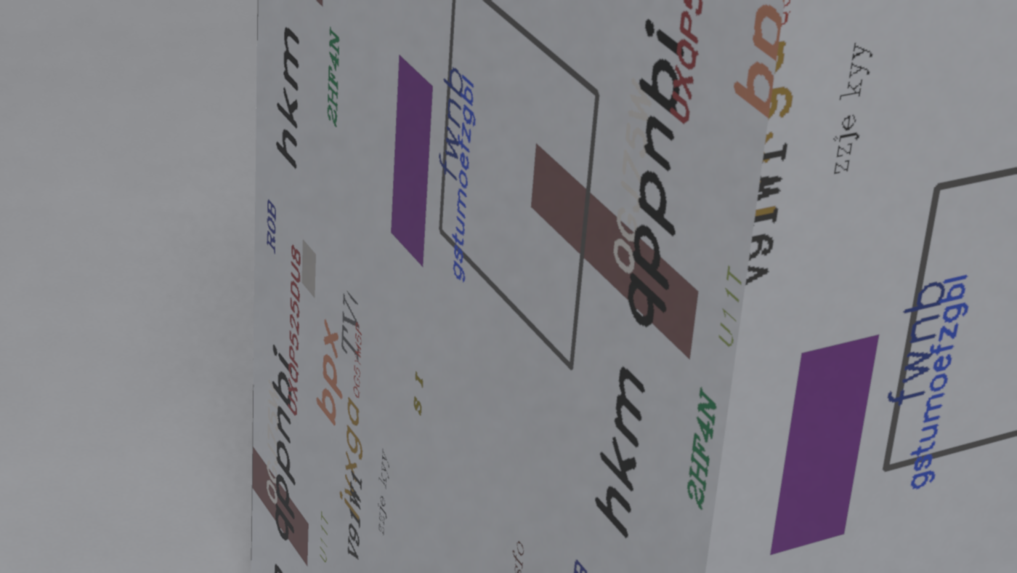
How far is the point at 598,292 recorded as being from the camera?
1.027 ft

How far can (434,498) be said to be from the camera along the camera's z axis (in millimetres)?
378

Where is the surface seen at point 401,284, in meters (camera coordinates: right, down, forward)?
(-0.018, 0.000, 0.374)

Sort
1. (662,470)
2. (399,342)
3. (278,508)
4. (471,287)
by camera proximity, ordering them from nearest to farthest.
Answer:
(662,470), (471,287), (399,342), (278,508)

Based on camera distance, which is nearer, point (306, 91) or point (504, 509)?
point (504, 509)

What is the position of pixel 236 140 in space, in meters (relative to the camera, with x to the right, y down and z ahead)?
(-0.078, -0.042, 0.659)

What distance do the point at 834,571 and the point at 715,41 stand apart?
0.081 metres

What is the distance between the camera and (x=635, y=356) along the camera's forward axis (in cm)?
30.7

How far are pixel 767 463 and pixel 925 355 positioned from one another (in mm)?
26

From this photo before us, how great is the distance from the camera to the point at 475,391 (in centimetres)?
35.6

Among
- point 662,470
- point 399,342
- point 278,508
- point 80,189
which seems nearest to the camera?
point 662,470

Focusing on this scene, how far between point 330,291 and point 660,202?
121 mm

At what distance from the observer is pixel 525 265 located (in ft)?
1.088

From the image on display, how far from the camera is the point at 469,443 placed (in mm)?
361

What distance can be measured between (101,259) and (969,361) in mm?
336

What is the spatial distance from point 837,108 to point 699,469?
5.4 centimetres

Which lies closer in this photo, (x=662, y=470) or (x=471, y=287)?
(x=662, y=470)

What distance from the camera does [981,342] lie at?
305mm

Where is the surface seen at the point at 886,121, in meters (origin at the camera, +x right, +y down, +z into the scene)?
(0.046, -0.020, 0.276)

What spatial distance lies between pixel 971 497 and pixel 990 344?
2.6 centimetres

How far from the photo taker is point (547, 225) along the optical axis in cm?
32.3

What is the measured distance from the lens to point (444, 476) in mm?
373
